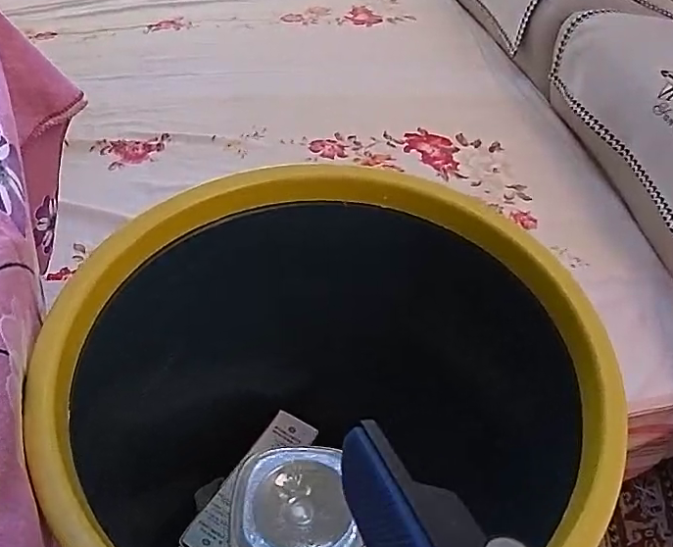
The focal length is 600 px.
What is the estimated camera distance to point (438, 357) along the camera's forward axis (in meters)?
0.323

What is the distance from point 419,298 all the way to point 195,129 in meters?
0.983

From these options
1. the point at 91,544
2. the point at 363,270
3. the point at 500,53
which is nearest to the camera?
the point at 91,544

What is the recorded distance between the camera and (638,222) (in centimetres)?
105.5

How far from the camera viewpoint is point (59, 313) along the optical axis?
0.721ft

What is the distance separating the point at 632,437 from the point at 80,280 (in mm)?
861

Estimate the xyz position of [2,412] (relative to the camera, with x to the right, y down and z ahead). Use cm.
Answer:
(-9.6, 4.2, 15.3)

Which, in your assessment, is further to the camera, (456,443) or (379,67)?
(379,67)

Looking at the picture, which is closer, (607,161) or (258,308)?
(258,308)

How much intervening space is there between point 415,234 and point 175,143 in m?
0.948

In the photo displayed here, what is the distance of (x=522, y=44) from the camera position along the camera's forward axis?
4.623 ft

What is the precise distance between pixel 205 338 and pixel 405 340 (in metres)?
0.110

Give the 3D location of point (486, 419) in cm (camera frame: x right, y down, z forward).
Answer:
(7.9, 7.2, 29.6)

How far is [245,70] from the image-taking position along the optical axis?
1.395m

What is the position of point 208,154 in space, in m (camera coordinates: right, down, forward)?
(-0.242, -0.230, 1.127)

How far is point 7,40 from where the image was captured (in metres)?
0.336

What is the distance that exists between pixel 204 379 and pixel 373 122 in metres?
1.008

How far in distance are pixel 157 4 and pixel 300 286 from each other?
1.728 m

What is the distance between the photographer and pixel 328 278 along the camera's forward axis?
0.320 meters

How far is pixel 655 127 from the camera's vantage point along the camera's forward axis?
0.952 metres

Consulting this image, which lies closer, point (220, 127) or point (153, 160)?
point (153, 160)

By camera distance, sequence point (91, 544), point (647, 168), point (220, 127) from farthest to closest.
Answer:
point (220, 127) > point (647, 168) > point (91, 544)

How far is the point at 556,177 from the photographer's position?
3.818 feet
